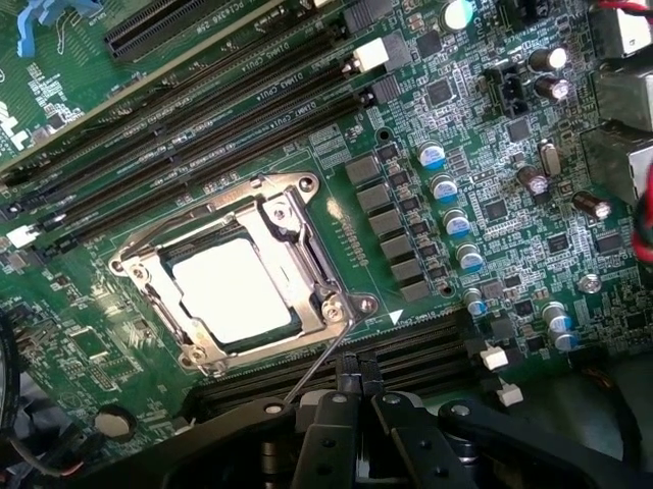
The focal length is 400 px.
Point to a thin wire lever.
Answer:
[317,365]

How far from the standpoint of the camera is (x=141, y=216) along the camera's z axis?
0.163 meters

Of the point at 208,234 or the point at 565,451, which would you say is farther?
the point at 208,234

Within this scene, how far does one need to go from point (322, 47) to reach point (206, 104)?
0.044 meters

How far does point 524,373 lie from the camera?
173mm

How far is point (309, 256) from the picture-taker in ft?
0.511

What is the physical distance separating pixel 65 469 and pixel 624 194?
27.7 cm

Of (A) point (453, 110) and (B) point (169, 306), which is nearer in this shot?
(A) point (453, 110)

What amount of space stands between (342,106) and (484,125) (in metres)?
0.047

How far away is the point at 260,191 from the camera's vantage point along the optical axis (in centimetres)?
15.0

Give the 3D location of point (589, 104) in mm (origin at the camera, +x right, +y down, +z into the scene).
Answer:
(83, -46, 125)

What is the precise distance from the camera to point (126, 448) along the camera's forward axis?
0.770 ft

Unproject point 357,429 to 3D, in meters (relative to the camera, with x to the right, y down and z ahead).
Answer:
(0.007, 0.041, 0.091)

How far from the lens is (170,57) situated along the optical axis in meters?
0.136

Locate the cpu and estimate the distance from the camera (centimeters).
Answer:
(232, 289), 16.3 centimeters

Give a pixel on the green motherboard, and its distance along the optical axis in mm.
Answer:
(481, 204), 143 mm

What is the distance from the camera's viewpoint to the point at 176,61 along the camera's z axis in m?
0.132

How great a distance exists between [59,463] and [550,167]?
27.0 centimetres

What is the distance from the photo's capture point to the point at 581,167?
0.134 meters

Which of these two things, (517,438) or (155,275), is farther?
(155,275)
